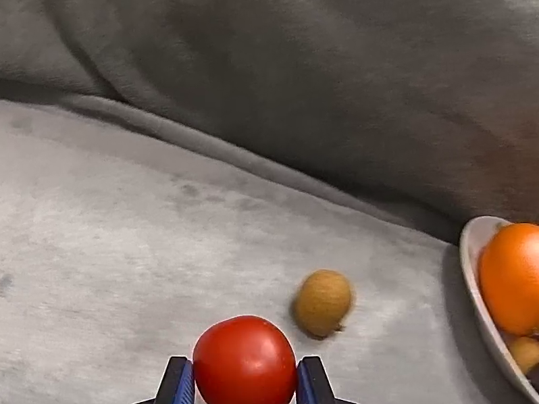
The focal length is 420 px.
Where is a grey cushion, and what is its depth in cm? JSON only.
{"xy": [253, 15], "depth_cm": 18.9}
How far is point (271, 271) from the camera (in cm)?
20.9
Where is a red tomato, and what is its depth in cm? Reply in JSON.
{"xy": [245, 367], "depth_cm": 11.2}
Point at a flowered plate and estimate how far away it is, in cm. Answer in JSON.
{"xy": [469, 255], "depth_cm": 24.6}
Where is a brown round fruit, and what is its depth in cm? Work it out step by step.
Pixel: (322, 304)
Opposite edges: (306, 335), (338, 271)
Size in the image = √((338 - 306)² + (335 - 271)²) = 72 px
Actual size ≈ 3.3 cm
Depth = focal length × actual size / size in the image = 420 × 3.3 / 72 = 19.2 cm
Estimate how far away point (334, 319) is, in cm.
18.5
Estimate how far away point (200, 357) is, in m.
0.119
